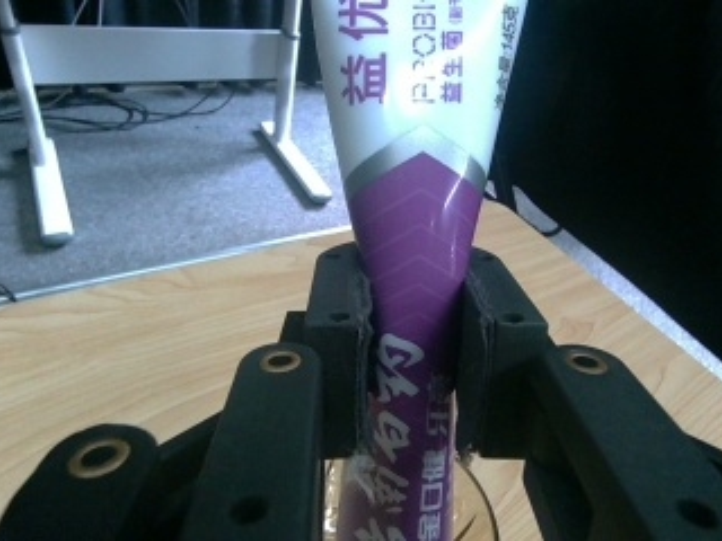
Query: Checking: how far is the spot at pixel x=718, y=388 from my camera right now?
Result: about 0.400 m
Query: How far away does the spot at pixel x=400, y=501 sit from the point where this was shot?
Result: about 0.092 m
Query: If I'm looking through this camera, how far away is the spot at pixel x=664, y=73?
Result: about 1.059 m
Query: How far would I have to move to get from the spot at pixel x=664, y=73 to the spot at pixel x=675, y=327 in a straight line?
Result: about 0.646 m
